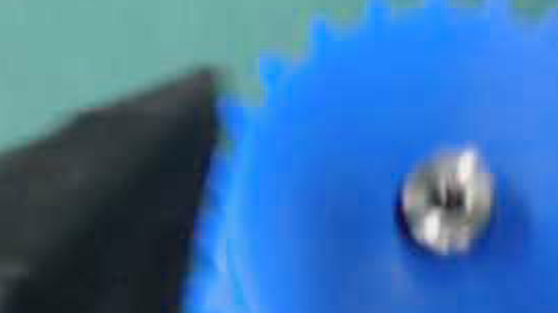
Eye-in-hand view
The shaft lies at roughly 17.7 centimetres from the camera.
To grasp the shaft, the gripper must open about 1.2 centimetres.
